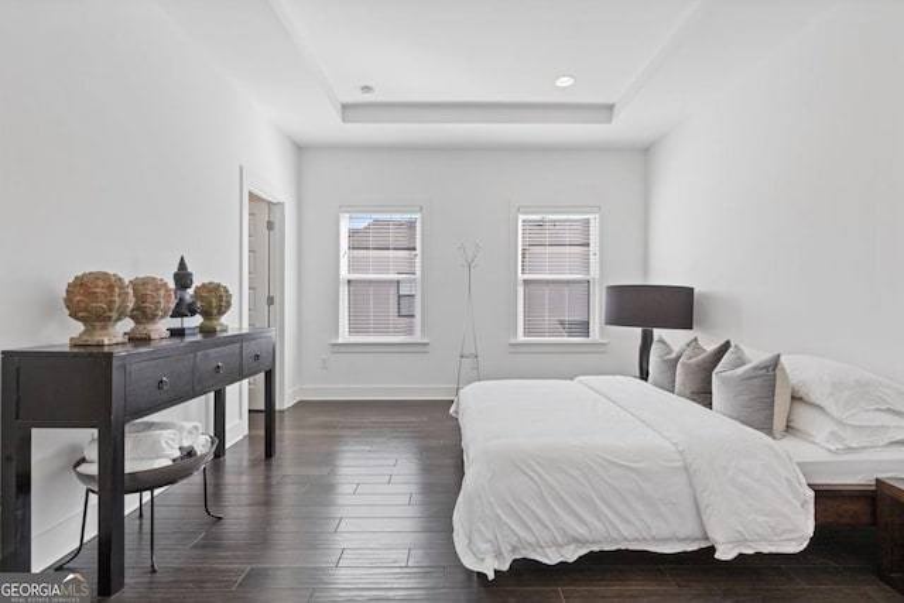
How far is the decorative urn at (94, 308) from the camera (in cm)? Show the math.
Opposite edges: (98, 270), (98, 346)
Physical span: about 29.4 cm
Apparent span = 346 - 270 = 76 px
Focal length: about 520 px
Depth = focal length * physical span / apparent span = 520 * 29.4 / 76 = 201.2 cm
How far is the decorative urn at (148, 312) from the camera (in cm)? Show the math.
Opposite edges: (150, 275), (150, 340)
Physical span: about 29.3 cm
Apparent span = 340 - 275 = 65 px
Depth = focal length * physical span / apparent span = 520 * 29.3 / 65 = 234.4 cm
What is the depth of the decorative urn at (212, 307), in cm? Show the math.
Opposite edges: (212, 281), (212, 332)
Physical span: about 29.8 cm
Apparent span = 332 - 281 = 51 px
Depth = focal length * physical span / apparent span = 520 * 29.8 / 51 = 303.8 cm
